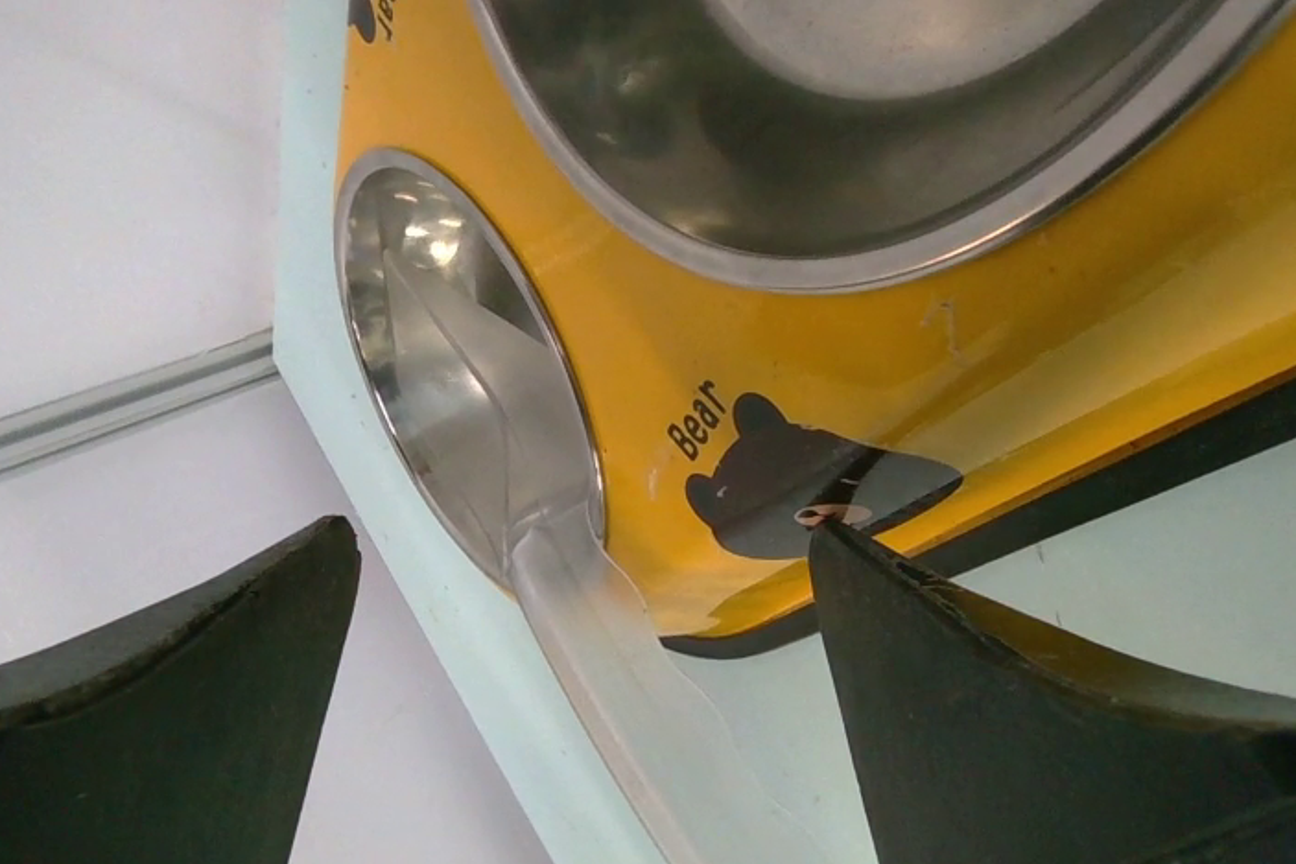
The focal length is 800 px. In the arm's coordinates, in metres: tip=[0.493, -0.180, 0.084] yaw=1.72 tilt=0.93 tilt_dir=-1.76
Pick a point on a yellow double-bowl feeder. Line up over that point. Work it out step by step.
Yellow double-bowl feeder: pixel (896, 258)
Going straight down, the gripper lands at: (808, 412)
Gap right in the picture ≈ 0.020 m
Gap up in the picture ≈ 0.048 m
Picture right, in the arm's axes = (cos(yaw), sin(yaw)) = (cos(1.72), sin(1.72)) = (-0.149, 0.989)
Picture up, in the arm's axes = (-sin(yaw), cos(yaw)) = (-0.989, -0.149)
Move = gap right × picture right + gap up × picture up = 0.020 × (-0.149, 0.989) + 0.048 × (-0.989, -0.149) = (-0.050, 0.013) m
Goal = tip + move = (0.493, -0.180) + (-0.050, 0.013) = (0.443, -0.167) m
Distance to move = √((-0.050)² + 0.013²) = 0.052 m
Lined up before the move (within 0.02 m)? 0.052 ≥ 0.02, so no
